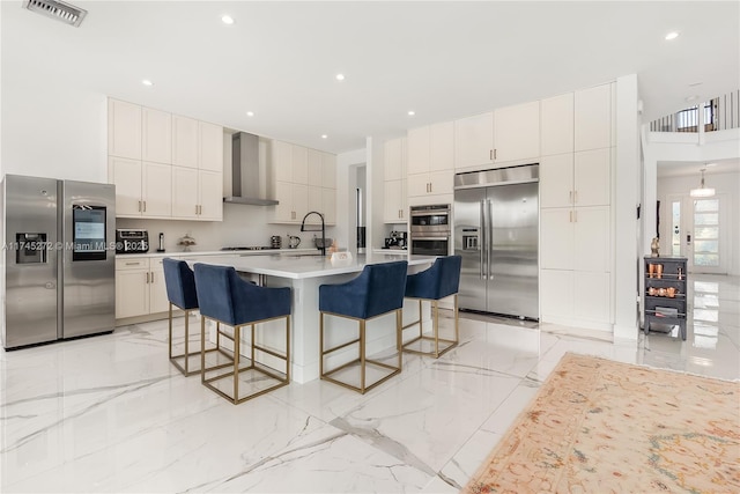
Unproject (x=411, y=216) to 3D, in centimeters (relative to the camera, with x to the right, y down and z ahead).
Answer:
(63, -46, 529)

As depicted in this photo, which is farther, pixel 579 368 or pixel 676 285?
pixel 676 285

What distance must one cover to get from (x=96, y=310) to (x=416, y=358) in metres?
3.41

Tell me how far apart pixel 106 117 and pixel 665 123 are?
10.5 m

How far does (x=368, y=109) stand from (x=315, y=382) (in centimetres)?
342

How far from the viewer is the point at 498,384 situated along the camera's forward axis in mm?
2424

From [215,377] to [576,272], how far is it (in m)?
3.80

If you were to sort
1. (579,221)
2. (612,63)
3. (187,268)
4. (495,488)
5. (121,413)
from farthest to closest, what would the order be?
(579,221)
(612,63)
(187,268)
(121,413)
(495,488)

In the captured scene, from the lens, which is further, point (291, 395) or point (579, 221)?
point (579, 221)

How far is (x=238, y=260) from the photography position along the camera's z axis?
9.37 ft

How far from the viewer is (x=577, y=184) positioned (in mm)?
3875

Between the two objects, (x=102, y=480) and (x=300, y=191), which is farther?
(x=300, y=191)

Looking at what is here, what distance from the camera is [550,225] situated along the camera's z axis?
4.07 m

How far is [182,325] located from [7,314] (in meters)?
1.48

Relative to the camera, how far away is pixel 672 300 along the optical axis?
3.48 metres

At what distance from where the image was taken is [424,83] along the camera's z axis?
3709 mm

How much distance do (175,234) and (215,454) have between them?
3.99 metres

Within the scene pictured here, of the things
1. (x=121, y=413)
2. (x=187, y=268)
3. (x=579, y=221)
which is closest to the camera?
(x=121, y=413)

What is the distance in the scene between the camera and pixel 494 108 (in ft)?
14.4

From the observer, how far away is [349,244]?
6727 mm

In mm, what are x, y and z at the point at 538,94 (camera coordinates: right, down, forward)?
(1940, -1760, 3957)

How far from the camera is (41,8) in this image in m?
2.40

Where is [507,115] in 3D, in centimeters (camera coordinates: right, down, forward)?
(173, -166, 433)
